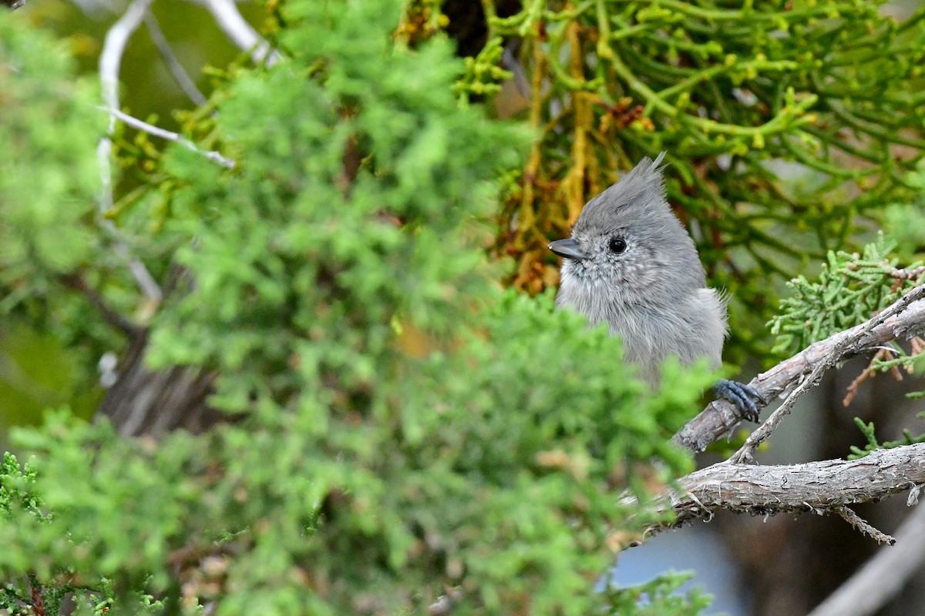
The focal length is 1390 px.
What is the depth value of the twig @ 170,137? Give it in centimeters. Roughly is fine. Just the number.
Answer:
40
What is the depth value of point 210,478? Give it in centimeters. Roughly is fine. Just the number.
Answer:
28
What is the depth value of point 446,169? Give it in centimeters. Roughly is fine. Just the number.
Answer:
28
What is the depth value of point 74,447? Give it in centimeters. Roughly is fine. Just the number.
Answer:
28
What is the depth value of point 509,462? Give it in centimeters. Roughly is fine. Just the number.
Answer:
29
